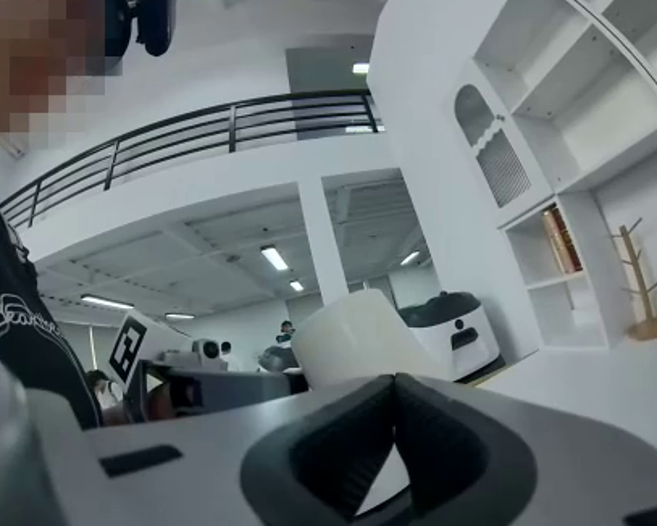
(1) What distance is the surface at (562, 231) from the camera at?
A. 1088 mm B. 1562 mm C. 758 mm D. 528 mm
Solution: D. 528 mm
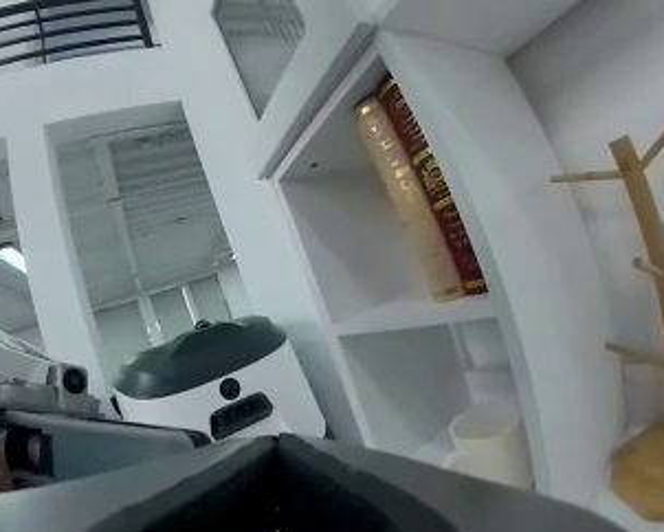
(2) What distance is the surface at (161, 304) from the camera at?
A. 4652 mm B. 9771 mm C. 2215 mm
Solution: A. 4652 mm
